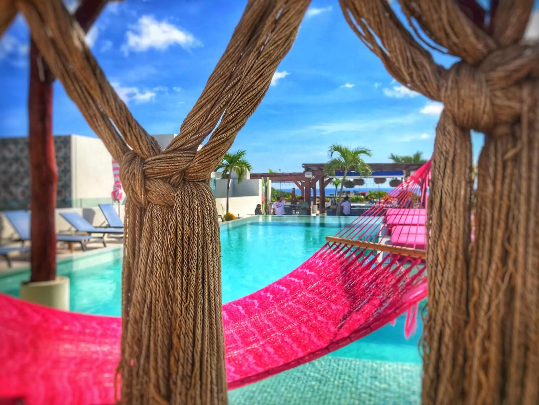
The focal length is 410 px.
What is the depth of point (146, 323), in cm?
361.9
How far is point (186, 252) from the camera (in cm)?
367.4
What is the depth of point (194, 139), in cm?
370.8
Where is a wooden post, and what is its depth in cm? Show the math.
Pixel: (42, 170)
Edges: (33, 42), (44, 280)
Span in pixels = sqrt((44 - 33)^2 + (280 - 42)^2) = 238 px
Physical span ≈ 242.1 cm
Distance = focal length * physical span / span in pixels = 410 * 242.1 / 238 = 417.1 cm
